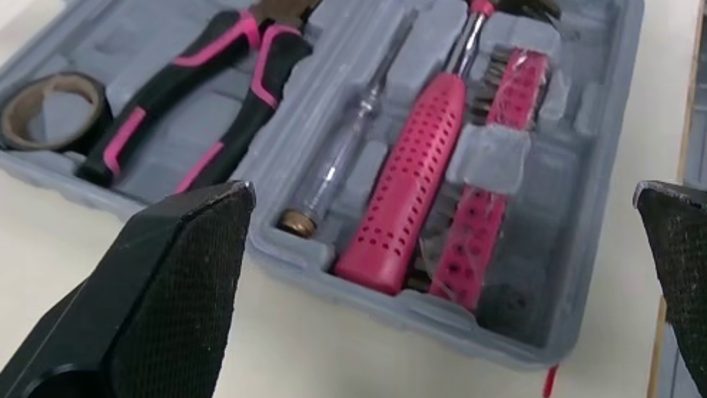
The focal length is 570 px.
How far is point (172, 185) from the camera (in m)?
0.218
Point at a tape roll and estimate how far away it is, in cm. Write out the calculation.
Location: (26, 106)
Endpoints: (2, 110), (111, 113)
Apparent size = sqrt((111 - 2)^2 + (113 - 110)^2) = 109 px
True size ≈ 4.3 cm
Distance from the camera = focal length * true size / apparent size = 570 * 4.3 / 109 = 22.5 cm
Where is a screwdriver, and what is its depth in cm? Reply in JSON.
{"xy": [318, 189], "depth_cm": 21.8}
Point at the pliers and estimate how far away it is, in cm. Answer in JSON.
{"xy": [271, 27], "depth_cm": 25.8}
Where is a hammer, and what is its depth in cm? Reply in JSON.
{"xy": [375, 258], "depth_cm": 19.7}
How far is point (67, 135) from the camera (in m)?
0.227
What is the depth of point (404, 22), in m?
0.269
